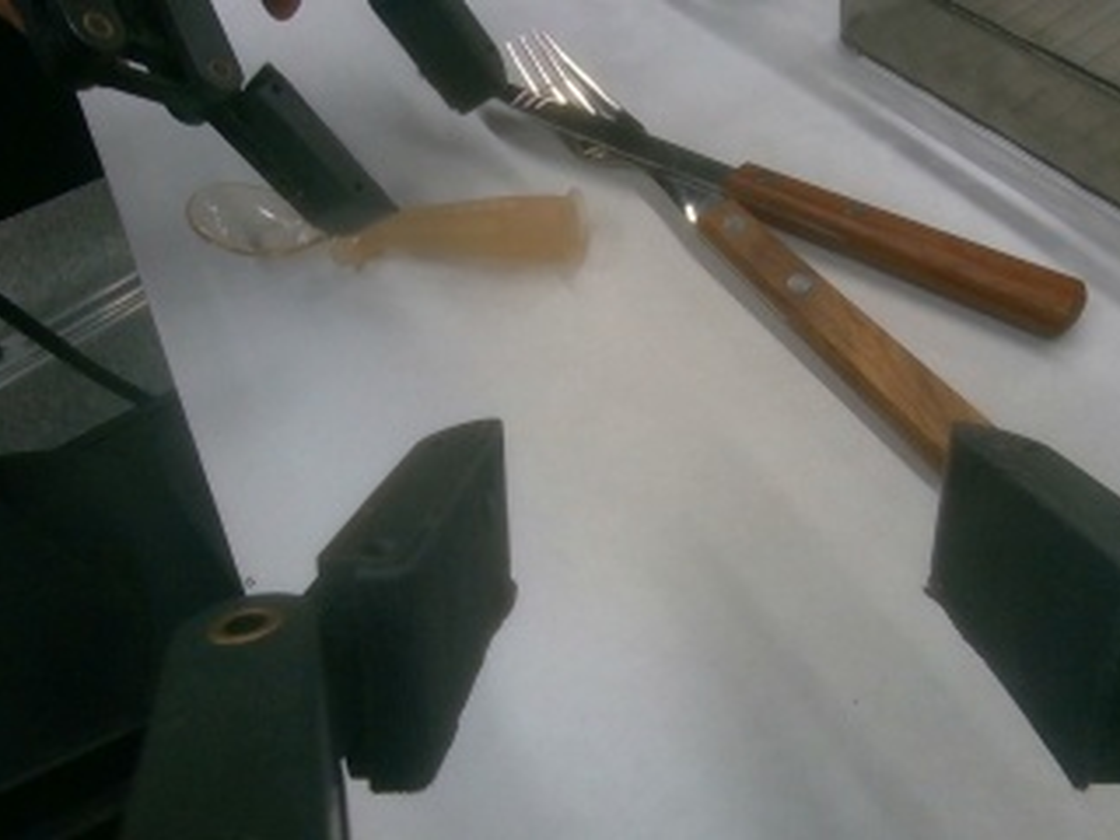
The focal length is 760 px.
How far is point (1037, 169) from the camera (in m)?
0.216
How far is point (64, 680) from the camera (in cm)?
20.0
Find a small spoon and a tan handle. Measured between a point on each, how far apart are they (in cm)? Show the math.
Small spoon: pixel (512, 232), depth ≈ 21.8 cm
Tan handle: pixel (1006, 288), depth ≈ 18.4 cm
Offset across the image ≈ 12.8 cm
Depth offset = 21.8 - 18.4 = 3.4 cm
Total distance = sqrt(offset across the image^2 + depth offset^2) = sqrt(12.8^2 + 3.4^2) = 13.2 cm
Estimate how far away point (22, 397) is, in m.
1.106
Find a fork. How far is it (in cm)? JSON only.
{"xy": [915, 400], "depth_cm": 17.4}
